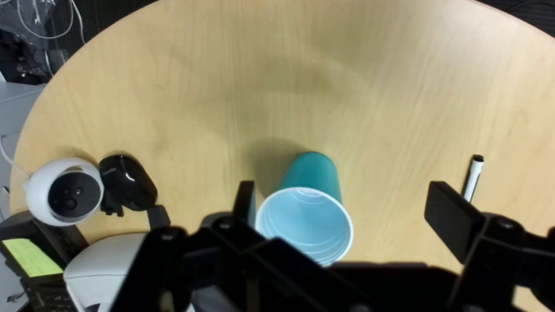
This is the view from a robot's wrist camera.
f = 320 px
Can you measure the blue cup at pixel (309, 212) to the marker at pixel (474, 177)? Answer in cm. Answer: 20.0 cm
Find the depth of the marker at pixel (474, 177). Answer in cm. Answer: 37.9 cm
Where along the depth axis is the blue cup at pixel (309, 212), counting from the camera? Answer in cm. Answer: 39.2 cm
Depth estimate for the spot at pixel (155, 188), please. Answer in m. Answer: 0.458 m
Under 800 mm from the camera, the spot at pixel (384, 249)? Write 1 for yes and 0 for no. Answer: 1
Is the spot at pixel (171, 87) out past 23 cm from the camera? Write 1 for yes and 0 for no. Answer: 1
